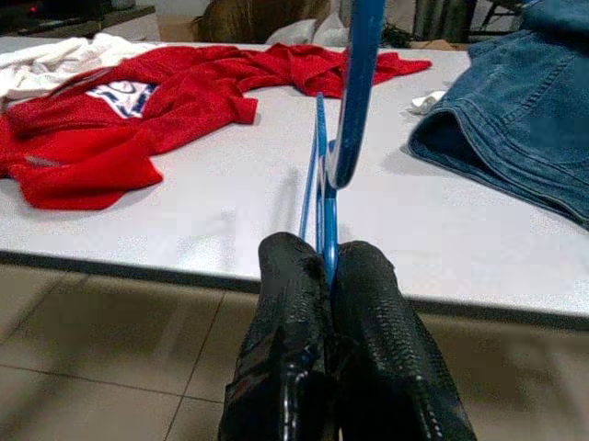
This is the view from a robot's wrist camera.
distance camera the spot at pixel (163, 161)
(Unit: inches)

14.8 in from the camera.

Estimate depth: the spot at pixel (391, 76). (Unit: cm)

61.7 cm from the camera.

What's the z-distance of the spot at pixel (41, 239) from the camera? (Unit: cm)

It's about 27.5 cm away.

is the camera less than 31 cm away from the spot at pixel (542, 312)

yes

